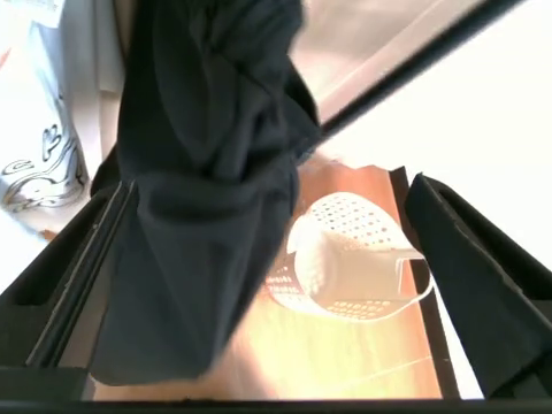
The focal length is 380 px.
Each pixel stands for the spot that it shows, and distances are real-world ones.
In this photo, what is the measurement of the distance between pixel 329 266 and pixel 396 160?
0.52m

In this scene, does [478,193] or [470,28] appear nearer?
[470,28]

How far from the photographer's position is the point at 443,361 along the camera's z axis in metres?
1.53

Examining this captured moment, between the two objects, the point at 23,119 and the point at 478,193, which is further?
the point at 478,193

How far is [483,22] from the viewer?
27.2cm

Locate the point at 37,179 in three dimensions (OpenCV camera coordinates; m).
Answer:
(-0.259, -0.029, 0.388)

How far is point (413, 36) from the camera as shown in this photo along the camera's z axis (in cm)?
69.6

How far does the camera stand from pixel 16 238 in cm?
33.6

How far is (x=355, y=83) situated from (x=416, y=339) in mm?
1164

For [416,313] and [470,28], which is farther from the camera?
[416,313]

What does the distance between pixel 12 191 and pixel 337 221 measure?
107.8 centimetres

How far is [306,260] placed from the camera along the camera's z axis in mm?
1383

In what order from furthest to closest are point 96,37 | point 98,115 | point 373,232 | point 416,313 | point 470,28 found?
point 416,313
point 373,232
point 98,115
point 96,37
point 470,28

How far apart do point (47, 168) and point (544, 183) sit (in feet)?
4.29

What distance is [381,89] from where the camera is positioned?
36.4 cm

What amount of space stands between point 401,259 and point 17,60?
1.16m

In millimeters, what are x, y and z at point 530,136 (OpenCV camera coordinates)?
(778, -217, 1223)

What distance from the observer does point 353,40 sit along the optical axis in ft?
2.24

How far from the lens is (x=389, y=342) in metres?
1.52

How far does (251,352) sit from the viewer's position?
1.22 meters

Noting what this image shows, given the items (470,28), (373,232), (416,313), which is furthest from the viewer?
(416,313)

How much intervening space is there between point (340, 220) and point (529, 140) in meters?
0.62

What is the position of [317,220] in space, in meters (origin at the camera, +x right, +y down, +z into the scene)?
(0.147, 0.047, 1.378)
